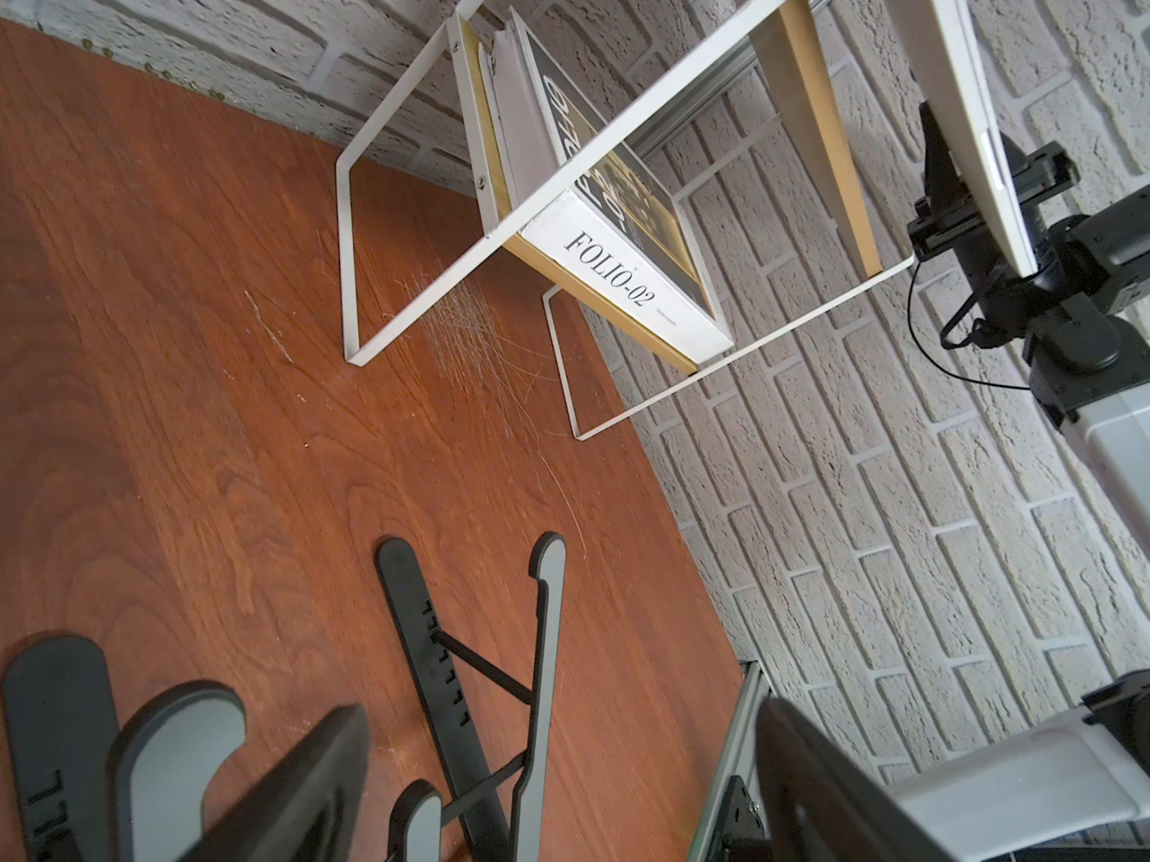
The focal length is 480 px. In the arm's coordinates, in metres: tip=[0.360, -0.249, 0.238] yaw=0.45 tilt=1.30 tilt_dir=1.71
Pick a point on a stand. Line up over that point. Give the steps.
Stand: at (453, 738)
Where the gripper would land: (190, 802)
Error right in the picture ≈ 0.134 m
Error up in the picture ≈ 0.041 m
Picture right, in the arm's axes = (cos(yaw), sin(yaw)) = (cos(0.45), sin(0.45)) = (0.900, 0.435)
Picture up, in the arm's axes = (-sin(yaw), cos(yaw)) = (-0.435, 0.900)
Move = error right * picture right + error up * picture up = 0.134 * (0.900, 0.435) + 0.041 * (-0.435, 0.900) = (0.103, 0.095) m
Target = tip + move = (0.360, -0.249) + (0.103, 0.095) = (0.463, -0.154) m
Length of the move = sqrt(0.103^2 + 0.095^2) = 0.140 m
Lined up already (within 0.02 m)? 0.140 >= 0.02, so no
